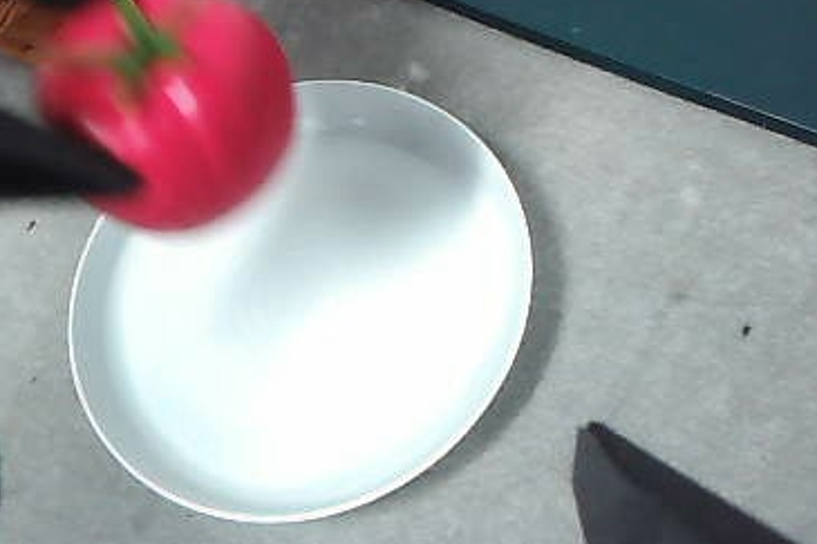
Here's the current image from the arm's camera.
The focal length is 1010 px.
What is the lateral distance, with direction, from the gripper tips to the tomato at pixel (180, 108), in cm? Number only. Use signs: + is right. -3
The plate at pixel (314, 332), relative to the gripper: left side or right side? right
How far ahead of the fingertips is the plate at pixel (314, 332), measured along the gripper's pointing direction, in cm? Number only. 24
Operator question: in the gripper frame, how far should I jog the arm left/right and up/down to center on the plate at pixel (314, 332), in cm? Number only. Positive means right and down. (1, 11)
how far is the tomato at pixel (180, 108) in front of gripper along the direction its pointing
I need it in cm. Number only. 15
